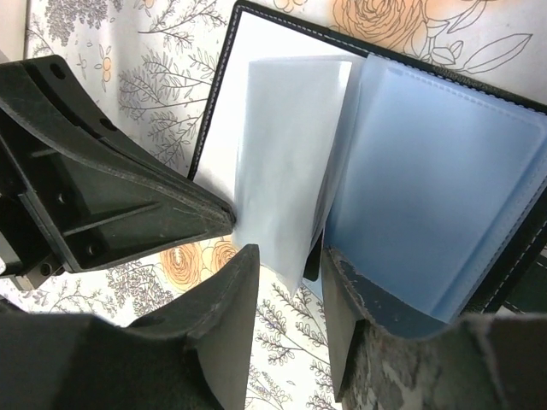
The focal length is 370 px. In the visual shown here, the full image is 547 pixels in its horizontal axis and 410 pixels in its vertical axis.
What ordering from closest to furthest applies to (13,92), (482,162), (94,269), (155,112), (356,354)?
1. (356,354)
2. (482,162)
3. (13,92)
4. (94,269)
5. (155,112)

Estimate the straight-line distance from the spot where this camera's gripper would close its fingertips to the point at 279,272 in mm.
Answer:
32

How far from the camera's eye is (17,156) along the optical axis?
0.165 metres

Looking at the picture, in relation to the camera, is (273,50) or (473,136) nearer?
(473,136)

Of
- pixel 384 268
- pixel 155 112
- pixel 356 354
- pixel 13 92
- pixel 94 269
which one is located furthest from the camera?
pixel 155 112

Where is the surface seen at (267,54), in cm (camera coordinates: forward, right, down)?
(16.9, -0.2, -6.9)

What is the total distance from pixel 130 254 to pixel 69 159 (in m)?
0.054

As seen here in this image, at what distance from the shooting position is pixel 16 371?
0.104 feet

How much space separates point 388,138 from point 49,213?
0.507 ft

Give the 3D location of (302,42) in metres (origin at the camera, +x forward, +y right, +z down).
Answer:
(0.155, 0.012, -0.068)

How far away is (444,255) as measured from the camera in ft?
0.400

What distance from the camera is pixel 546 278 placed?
111 mm

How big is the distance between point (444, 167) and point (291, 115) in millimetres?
67

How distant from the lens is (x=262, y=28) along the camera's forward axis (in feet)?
0.545

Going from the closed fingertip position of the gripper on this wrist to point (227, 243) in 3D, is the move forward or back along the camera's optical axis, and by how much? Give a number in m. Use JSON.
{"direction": "forward", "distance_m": 0.054}

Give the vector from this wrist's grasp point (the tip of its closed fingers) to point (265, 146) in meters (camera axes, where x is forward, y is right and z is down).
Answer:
(0.021, -0.010, -0.047)

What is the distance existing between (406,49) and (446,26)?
0.050ft

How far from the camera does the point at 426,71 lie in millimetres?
128

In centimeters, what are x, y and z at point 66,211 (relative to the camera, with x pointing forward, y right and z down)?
(18.3, -10.0, 0.3)

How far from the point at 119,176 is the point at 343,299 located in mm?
127

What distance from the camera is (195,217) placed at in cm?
18.5

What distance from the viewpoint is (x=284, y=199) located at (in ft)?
0.544

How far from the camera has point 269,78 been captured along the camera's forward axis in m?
0.165

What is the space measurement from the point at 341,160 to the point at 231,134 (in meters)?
0.065

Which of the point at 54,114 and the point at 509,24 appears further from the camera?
the point at 54,114

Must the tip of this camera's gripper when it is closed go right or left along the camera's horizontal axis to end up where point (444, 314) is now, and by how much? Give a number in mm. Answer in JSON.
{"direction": "right", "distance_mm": 52}

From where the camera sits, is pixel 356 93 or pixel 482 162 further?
pixel 356 93
